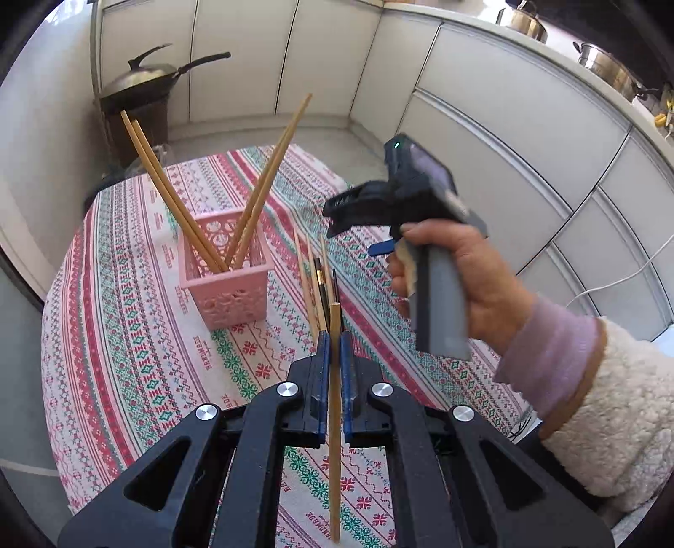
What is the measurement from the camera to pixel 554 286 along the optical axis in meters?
0.542

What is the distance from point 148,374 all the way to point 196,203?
255mm

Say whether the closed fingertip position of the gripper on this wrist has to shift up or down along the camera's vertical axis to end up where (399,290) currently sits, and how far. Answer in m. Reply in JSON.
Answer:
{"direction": "up", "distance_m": 0.023}

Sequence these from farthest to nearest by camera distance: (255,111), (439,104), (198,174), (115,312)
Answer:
(255,111)
(439,104)
(198,174)
(115,312)

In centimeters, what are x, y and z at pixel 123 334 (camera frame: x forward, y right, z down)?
(21.6, -24.3, 6.7)

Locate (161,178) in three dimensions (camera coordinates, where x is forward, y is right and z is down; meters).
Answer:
(0.168, -0.146, -0.080)

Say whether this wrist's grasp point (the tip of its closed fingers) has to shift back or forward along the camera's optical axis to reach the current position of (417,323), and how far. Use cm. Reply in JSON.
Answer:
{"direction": "forward", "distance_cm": 4.6}

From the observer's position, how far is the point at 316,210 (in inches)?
15.34

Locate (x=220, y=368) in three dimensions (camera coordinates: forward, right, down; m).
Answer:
(0.232, -0.118, 0.094)

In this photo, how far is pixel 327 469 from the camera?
7.73 inches

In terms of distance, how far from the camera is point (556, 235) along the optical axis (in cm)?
51.1

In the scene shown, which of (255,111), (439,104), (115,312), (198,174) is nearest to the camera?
(115,312)

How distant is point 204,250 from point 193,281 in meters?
0.048

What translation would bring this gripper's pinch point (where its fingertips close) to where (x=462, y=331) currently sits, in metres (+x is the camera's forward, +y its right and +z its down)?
(0.024, 0.083, 0.002)

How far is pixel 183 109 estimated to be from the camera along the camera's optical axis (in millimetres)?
786

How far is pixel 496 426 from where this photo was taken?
249 mm

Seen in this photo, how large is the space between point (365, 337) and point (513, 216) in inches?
25.24

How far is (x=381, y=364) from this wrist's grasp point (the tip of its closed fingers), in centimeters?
16.7

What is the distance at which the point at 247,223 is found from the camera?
224 mm

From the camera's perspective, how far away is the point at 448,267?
6.86 inches

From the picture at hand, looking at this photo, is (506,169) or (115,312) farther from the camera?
(506,169)

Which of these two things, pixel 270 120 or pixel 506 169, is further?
pixel 270 120

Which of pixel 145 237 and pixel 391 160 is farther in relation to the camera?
pixel 145 237

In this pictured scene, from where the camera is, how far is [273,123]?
107.3cm

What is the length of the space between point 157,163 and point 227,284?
12.2 cm

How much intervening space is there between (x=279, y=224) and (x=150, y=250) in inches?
7.54

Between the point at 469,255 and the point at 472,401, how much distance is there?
0.706 feet
